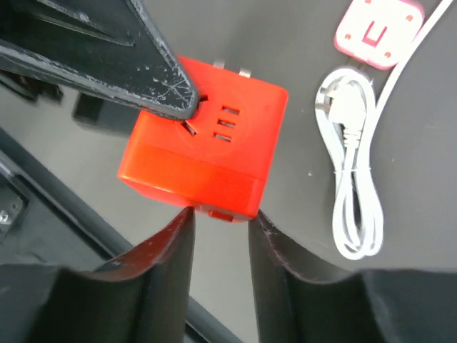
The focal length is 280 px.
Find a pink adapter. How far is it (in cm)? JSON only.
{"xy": [376, 30], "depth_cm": 25.5}
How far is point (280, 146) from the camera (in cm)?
29.5
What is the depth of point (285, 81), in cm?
29.1
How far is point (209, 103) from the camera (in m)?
0.120
